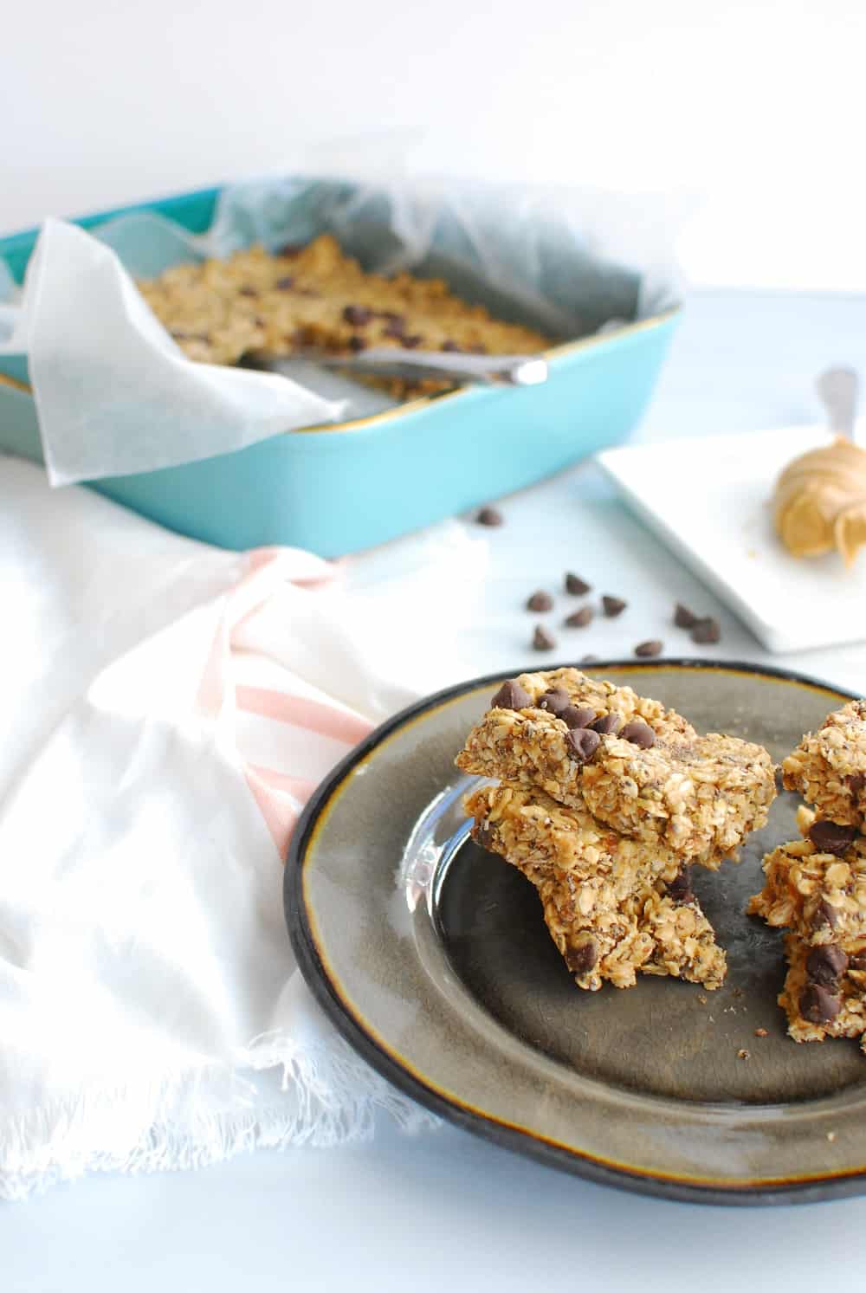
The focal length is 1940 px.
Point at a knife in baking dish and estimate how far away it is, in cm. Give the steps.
Position in the image: (415, 365)
Endpoints: (239, 359), (547, 370)
Span in pixels = sqrt((547 - 239)^2 + (370 - 359)^2) = 308 px
Actual span ≈ 14.5 cm
Distance from the camera = focal length * actual span / span in pixels = 1940 * 14.5 / 308 = 91.3 cm
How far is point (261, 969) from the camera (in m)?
0.680
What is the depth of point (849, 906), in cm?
64.4
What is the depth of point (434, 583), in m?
0.901
